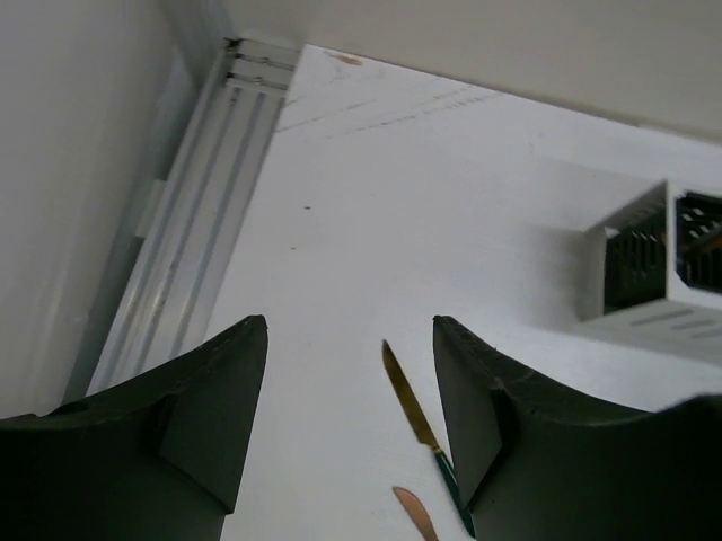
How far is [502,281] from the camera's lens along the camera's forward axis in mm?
471

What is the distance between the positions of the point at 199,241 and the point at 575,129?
0.459m

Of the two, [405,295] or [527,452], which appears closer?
[527,452]

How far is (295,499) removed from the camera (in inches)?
15.69

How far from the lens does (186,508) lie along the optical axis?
0.083 meters

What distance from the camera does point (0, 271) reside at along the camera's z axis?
1.086 ft

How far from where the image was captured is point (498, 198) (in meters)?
0.498

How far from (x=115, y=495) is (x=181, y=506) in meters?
0.022

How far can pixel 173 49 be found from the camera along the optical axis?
53.9 centimetres

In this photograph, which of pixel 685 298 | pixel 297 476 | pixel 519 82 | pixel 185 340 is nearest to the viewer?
pixel 685 298

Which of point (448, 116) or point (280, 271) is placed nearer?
point (280, 271)

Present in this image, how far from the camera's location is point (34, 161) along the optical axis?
341 mm

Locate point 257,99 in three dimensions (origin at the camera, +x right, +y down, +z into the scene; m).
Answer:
(-0.127, -0.212, 0.526)

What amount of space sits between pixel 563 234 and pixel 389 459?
1.003 feet

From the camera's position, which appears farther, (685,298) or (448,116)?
(448,116)

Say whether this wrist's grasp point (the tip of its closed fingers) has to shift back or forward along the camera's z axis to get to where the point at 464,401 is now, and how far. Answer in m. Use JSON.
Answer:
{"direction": "back", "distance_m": 0.048}

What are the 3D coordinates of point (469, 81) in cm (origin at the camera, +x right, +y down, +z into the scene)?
(12.9, -23.9, 53.8)

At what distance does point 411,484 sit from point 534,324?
8.00 inches

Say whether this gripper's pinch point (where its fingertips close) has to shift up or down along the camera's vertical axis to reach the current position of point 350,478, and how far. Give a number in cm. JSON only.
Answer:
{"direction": "down", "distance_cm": 17.0}

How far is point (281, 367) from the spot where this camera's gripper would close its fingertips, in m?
0.299

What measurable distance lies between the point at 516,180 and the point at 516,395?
1.543ft

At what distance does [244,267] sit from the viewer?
17.89 inches

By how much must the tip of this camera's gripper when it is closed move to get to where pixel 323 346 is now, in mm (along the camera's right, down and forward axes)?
(-35, 53, 289)

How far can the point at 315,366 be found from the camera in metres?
0.432

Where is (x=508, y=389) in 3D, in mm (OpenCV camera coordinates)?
(27, 21, 83)

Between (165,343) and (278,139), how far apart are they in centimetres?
25.1

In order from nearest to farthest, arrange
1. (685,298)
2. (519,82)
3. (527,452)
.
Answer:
1. (527,452)
2. (685,298)
3. (519,82)
